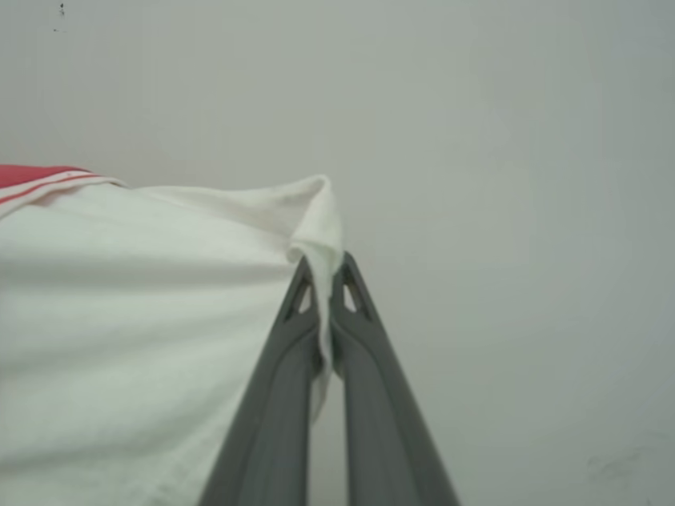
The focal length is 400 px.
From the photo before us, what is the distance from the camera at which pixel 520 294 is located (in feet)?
1.397

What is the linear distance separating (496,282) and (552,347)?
0.095 meters

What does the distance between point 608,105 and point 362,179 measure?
0.248m

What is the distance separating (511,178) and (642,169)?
12.8 centimetres

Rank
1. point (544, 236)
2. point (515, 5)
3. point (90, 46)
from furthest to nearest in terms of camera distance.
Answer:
1. point (544, 236)
2. point (515, 5)
3. point (90, 46)

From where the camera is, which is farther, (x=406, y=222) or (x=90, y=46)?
(x=406, y=222)

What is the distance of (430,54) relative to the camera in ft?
1.221

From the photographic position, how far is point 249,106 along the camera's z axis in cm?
36.7

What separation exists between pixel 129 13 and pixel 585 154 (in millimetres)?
440

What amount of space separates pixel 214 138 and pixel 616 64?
38.9cm

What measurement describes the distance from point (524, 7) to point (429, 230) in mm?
227

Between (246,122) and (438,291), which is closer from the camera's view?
(246,122)

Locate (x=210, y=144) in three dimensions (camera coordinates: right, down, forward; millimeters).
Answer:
(-124, -106, 373)

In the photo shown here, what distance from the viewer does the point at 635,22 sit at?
35.3 cm

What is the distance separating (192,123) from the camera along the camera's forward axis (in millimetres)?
358

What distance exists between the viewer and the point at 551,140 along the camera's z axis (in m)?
0.390

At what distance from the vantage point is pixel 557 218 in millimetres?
410

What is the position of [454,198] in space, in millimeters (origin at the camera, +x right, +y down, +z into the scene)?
(121, -58, 410)

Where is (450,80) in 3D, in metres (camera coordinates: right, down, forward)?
(0.110, -0.169, 0.380)

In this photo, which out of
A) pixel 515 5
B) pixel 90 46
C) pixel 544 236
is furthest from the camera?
pixel 544 236

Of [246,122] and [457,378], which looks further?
[457,378]

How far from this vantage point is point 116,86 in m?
0.328

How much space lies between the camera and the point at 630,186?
0.396m
